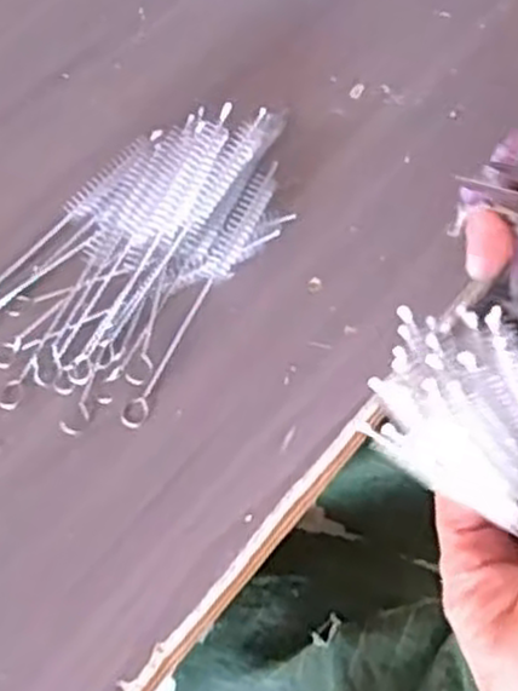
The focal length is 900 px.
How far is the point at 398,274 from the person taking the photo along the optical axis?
359 millimetres

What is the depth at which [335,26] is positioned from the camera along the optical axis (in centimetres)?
41.1

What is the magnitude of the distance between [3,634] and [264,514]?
93mm

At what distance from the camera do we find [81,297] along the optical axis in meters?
0.36

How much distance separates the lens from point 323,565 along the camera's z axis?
409 mm

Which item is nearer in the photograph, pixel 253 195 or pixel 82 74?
pixel 253 195

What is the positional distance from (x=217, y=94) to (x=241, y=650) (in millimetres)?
238

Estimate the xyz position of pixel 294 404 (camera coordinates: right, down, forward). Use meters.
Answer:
(0.014, 0.021, 0.340)

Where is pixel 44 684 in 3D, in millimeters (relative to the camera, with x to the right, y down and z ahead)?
(-68, 106, 307)

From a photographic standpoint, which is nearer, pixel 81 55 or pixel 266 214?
pixel 266 214

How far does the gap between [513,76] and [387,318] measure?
0.14 meters

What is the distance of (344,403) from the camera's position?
341mm

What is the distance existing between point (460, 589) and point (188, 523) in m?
0.10

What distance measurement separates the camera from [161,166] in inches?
14.40

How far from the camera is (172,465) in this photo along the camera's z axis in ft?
1.09

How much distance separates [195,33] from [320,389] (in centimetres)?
18.5

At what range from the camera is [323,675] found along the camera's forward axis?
1.245ft

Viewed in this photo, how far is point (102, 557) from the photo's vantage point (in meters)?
0.32

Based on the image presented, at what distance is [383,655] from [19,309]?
0.20 m

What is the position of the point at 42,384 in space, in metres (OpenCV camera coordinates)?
(-0.080, 0.013, 0.344)

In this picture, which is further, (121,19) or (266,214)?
(121,19)
